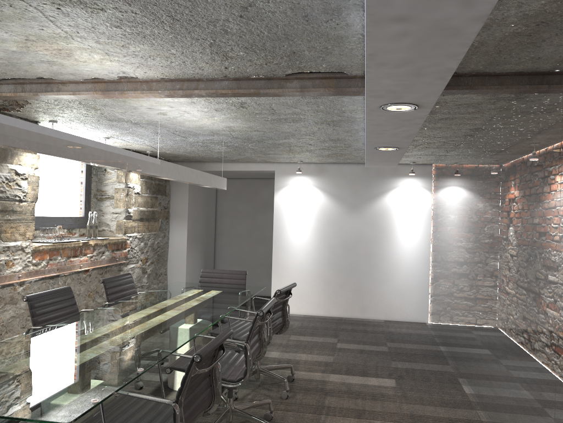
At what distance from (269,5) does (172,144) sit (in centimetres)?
383

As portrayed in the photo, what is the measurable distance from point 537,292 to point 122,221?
4.72 m

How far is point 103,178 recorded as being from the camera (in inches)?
235

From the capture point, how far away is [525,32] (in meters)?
1.93

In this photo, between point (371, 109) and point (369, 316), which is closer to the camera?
point (371, 109)

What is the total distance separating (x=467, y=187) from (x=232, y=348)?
2.60m

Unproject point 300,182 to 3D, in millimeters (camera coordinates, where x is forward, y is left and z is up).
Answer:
(6928, -270, 410)

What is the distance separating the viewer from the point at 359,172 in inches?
267

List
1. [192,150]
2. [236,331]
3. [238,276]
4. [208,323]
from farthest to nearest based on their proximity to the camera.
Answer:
[192,150] → [238,276] → [236,331] → [208,323]

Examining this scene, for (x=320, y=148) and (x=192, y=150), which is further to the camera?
(x=192, y=150)

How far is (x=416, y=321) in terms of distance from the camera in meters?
6.63

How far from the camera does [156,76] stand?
273 cm

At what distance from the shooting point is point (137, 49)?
2.27 metres

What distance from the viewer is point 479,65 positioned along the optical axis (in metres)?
2.36

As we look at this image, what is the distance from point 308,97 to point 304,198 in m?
3.85

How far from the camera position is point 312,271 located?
6883 mm

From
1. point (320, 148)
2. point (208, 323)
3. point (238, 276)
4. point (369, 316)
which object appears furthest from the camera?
point (369, 316)

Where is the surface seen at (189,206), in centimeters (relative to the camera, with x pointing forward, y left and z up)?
(727, 137, 7)

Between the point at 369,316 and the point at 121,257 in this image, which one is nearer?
the point at 121,257

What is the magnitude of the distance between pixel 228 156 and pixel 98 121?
2.39 meters

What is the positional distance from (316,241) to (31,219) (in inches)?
148

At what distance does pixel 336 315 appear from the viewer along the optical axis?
682 cm

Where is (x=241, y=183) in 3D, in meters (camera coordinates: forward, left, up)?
(8.48, 0.69, 0.48)
